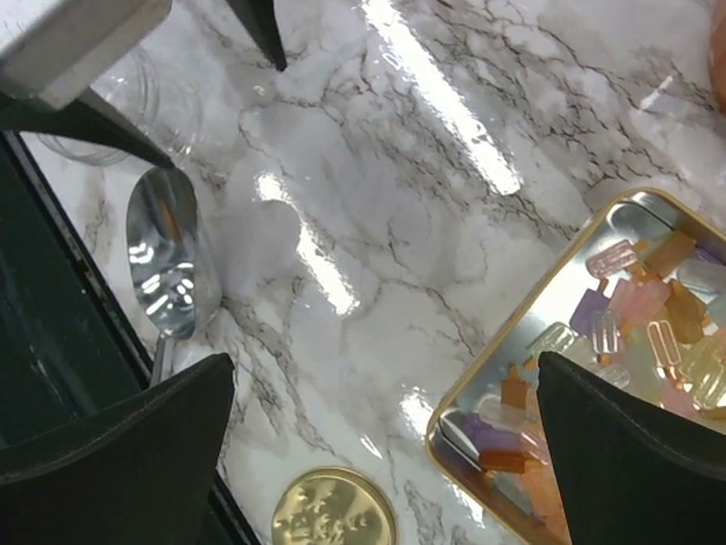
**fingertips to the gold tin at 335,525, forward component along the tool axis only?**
0.028 m

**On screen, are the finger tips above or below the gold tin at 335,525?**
above

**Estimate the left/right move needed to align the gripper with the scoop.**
left by 0.134 m

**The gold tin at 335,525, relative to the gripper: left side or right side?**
left

